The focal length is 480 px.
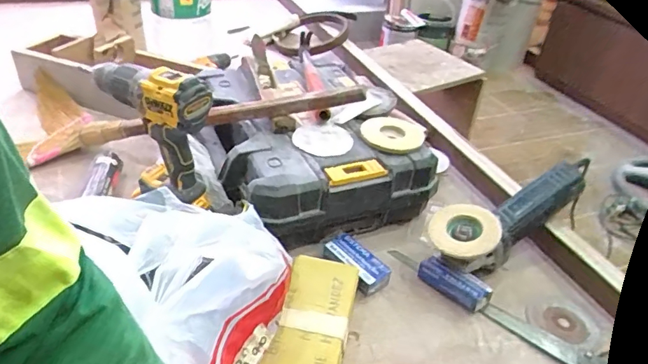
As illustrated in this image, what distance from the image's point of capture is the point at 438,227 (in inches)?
27.06

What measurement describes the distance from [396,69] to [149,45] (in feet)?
2.46

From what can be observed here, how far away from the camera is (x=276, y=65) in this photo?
3.363 feet

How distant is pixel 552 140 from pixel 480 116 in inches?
12.28

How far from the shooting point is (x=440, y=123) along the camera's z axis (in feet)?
3.57

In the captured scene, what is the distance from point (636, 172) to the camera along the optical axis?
5.936 feet

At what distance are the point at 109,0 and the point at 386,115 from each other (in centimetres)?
76.8

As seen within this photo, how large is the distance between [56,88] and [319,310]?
2.579ft

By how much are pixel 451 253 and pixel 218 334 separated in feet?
1.13

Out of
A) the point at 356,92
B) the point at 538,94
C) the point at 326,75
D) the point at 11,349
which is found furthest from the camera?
the point at 538,94

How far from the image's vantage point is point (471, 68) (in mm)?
1609

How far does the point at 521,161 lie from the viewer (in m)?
1.79

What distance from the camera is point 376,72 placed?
1.31 m

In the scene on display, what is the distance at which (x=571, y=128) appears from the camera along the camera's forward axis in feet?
6.78

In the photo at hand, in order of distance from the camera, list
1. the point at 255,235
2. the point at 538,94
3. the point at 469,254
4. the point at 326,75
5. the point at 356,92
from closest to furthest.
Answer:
the point at 255,235
the point at 469,254
the point at 356,92
the point at 326,75
the point at 538,94

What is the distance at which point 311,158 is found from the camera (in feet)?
2.38

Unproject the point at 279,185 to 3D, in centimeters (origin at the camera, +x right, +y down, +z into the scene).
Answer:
(-6.3, 0.5, 68.0)

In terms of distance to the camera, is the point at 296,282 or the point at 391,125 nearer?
the point at 296,282

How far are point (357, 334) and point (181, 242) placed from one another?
253mm

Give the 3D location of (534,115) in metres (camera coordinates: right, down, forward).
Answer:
(0.945, -0.299, 2.172)

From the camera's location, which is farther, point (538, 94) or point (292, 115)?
point (538, 94)

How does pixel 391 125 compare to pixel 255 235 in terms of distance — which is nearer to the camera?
pixel 255 235

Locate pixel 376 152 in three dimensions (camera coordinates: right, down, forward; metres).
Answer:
(0.082, -0.046, 0.756)
